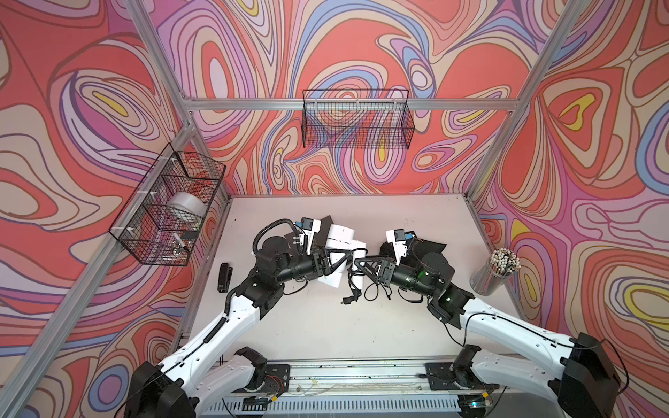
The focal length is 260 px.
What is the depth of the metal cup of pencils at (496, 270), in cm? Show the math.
Actual span: about 15.5 cm
Edges: (480, 286), (513, 253)
Span in pixels = sqrt((513 - 480)^2 + (286 - 253)^2) = 47 px
Depth = focal length * actual span / span in pixels = 260 * 15.5 / 47 = 85.7 cm
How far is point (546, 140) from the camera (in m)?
0.810
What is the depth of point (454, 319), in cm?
56.4
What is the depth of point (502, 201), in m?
1.032
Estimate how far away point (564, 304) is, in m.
0.751
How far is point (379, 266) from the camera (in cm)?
61.9
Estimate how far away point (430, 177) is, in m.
1.194
